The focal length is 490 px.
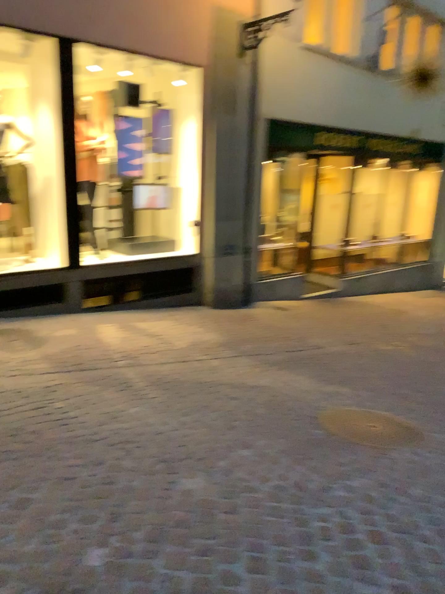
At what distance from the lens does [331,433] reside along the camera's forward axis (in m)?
3.11

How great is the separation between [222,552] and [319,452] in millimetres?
1101

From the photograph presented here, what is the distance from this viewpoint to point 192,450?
106 inches

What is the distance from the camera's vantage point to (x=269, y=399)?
3.67 meters

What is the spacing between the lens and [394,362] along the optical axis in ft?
16.2

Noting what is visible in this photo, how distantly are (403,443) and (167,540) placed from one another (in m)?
1.77

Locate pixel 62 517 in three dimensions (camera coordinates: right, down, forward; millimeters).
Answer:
(-650, 926, 2008)

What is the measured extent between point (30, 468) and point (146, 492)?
59 cm

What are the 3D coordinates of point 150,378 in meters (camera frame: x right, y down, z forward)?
(-0.56, 0.69, 3.87)

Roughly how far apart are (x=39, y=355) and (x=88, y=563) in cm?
266

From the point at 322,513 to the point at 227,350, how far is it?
278 centimetres

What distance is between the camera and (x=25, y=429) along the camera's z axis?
9.06 feet

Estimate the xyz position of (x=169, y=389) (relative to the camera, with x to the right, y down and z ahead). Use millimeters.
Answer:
(-389, 736, 3646)

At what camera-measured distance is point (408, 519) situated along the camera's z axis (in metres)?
2.21

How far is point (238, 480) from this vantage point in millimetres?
2424

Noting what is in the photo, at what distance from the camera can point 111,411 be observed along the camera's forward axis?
3152 millimetres

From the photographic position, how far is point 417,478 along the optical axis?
2609mm
